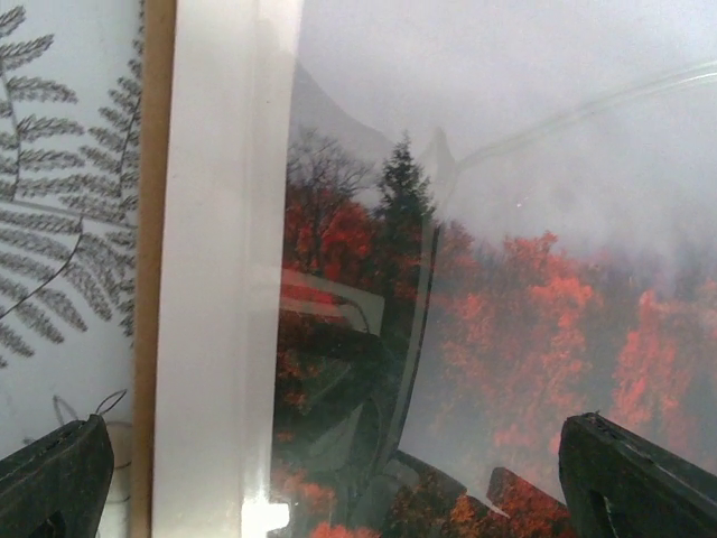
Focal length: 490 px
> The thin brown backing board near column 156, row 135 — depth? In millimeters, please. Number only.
95
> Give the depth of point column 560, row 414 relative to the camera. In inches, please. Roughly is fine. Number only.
7
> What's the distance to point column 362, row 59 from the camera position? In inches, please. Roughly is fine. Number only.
5
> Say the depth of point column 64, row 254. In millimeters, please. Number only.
90
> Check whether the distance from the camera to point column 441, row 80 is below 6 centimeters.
No
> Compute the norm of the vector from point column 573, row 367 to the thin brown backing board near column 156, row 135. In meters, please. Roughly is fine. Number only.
0.15
